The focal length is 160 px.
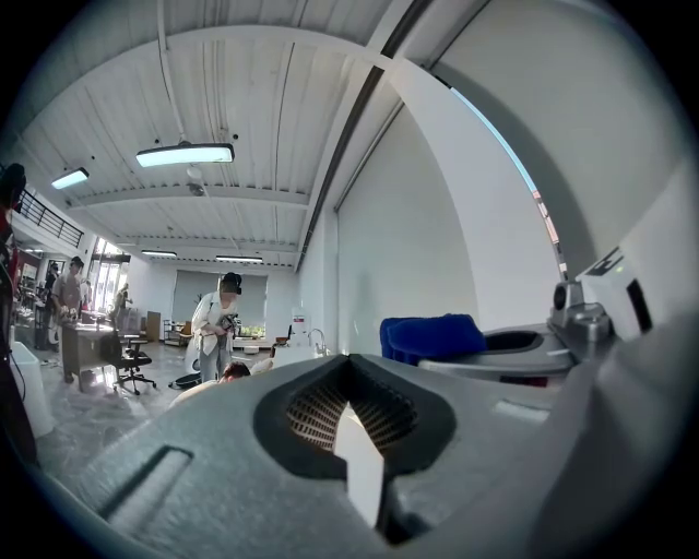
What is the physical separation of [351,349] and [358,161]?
1910 millimetres

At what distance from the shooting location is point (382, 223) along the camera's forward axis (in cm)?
116.2

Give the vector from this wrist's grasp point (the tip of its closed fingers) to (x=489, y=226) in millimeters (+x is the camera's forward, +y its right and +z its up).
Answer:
(228, 357, 183)

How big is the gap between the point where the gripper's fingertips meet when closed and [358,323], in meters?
1.319

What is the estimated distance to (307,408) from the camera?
2.53 inches

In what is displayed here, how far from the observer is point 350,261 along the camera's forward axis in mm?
1695

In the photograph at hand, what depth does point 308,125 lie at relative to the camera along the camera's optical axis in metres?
1.284

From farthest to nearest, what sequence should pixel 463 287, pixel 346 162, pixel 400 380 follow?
pixel 346 162, pixel 463 287, pixel 400 380

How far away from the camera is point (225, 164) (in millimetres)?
1539

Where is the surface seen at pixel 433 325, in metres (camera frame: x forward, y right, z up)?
(0.106, 0.060, -0.035)

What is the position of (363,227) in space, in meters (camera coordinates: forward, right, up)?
(1.471, 0.140, 0.451)

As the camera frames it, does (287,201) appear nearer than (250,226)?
Yes

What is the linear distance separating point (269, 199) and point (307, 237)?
1.291m

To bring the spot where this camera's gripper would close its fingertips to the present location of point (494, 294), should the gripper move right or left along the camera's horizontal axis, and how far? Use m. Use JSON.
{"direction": "right", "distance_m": 0.351}

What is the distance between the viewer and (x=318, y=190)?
6.678ft

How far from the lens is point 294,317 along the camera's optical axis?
8.785 feet

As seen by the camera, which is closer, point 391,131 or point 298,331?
point 391,131

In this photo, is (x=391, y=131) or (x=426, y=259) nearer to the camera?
(x=426, y=259)

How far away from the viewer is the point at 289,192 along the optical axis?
7.327 ft

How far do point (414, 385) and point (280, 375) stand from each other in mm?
64

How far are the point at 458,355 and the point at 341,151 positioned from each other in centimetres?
198.3

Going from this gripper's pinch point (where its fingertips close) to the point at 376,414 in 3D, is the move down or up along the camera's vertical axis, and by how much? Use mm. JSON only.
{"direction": "down", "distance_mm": 24}

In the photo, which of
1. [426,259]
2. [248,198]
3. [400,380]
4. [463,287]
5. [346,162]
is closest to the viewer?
[400,380]

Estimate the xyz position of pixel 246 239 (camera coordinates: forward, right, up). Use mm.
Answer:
(3447, -2362, 868)

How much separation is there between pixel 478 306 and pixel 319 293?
1.872 m

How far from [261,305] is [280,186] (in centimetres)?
350.9

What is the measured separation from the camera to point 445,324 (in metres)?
0.104
